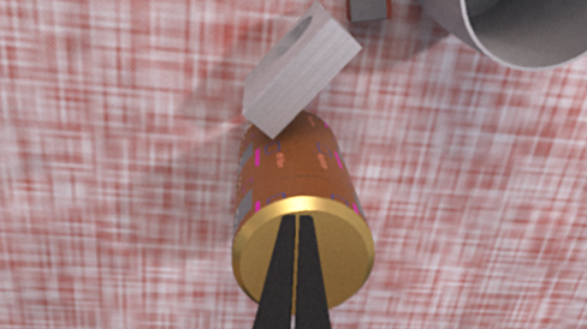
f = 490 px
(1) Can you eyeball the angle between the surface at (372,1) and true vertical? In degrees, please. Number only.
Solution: 90
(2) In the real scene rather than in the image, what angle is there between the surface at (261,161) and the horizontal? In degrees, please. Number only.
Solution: 90
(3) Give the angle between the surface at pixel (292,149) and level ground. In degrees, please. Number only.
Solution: 90
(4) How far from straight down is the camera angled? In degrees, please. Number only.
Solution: 26
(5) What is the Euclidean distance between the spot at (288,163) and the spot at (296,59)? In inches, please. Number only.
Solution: 2.0
